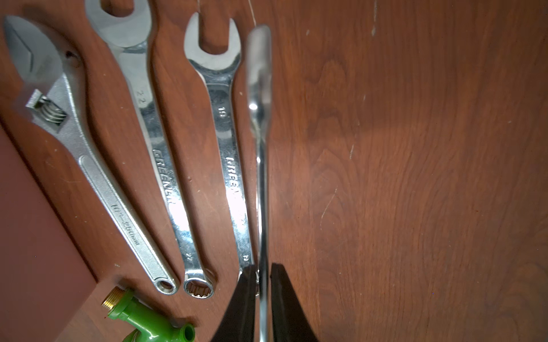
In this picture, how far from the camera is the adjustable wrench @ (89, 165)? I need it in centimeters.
15.4
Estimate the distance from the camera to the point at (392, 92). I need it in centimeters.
12.4
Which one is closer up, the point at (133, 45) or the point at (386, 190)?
point at (133, 45)
